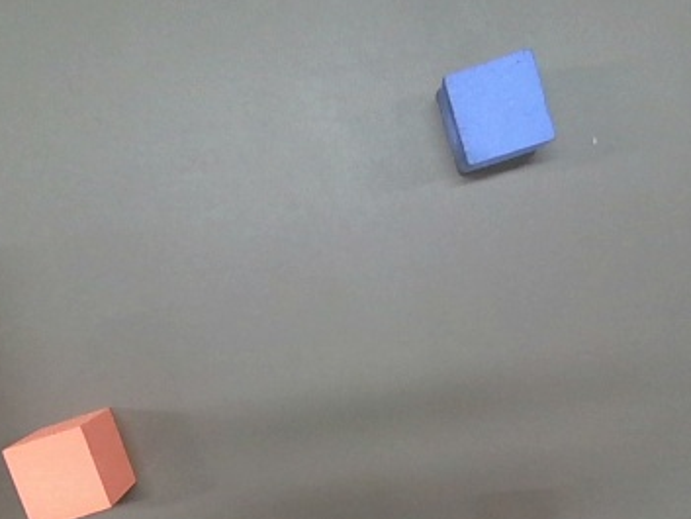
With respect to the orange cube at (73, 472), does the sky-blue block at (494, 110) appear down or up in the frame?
Up.
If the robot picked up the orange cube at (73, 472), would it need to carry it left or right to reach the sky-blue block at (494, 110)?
Right.
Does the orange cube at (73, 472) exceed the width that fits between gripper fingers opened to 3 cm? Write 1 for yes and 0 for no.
1
